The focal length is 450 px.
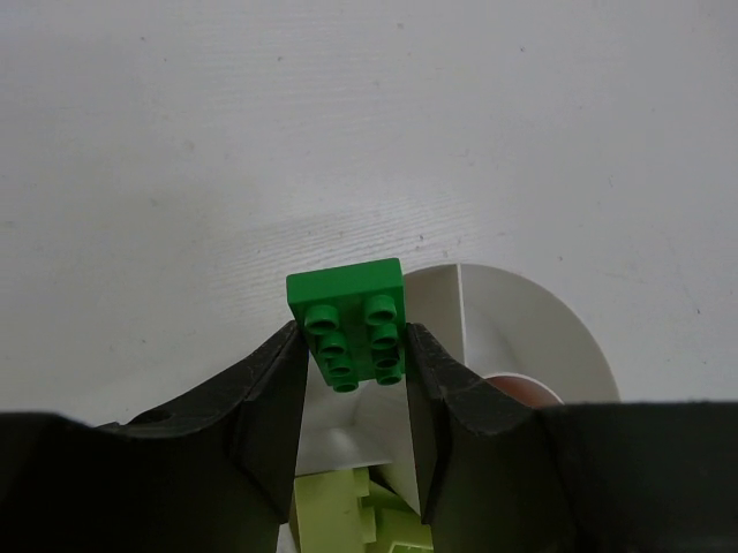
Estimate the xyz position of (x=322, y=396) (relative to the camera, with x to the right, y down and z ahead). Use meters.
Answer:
(-0.025, 0.057, 0.227)

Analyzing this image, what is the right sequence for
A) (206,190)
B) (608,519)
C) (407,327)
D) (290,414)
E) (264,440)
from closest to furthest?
(608,519) → (264,440) → (290,414) → (407,327) → (206,190)

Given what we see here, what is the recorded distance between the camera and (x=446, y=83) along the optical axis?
300 mm

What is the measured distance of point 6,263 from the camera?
0.220 m

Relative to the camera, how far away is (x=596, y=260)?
313mm

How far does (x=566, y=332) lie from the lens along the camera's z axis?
0.200 m

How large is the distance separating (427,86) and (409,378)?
0.234 metres

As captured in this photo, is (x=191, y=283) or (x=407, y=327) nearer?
(x=407, y=327)

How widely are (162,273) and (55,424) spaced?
218mm

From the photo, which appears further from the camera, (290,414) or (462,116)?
(462,116)

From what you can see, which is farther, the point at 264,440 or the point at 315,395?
the point at 315,395

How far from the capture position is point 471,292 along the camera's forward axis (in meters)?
0.195

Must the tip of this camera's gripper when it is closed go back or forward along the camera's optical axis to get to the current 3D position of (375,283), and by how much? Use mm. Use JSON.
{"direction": "back", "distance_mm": 29}

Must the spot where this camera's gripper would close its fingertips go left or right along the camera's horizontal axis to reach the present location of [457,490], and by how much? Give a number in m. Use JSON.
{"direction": "right", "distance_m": 0.016}

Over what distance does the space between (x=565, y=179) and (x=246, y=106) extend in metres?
0.218

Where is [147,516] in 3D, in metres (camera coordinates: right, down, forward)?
(-0.026, 0.027, 0.052)

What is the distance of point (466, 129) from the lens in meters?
0.299

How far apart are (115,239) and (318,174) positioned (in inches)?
4.55

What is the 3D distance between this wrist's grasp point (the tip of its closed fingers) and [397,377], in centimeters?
2.8

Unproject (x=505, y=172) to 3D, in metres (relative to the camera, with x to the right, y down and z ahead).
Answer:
(0.090, -0.075, 0.303)

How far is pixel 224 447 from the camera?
0.222ft

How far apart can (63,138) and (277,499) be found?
230 mm

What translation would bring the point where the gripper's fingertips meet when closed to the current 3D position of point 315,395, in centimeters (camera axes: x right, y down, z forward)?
(-2.3, 4.0, 7.7)

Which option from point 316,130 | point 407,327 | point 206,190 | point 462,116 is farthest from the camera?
point 462,116

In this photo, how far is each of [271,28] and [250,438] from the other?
0.879ft

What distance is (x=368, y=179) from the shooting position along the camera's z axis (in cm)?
27.6

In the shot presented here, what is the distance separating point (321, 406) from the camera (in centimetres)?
22.7
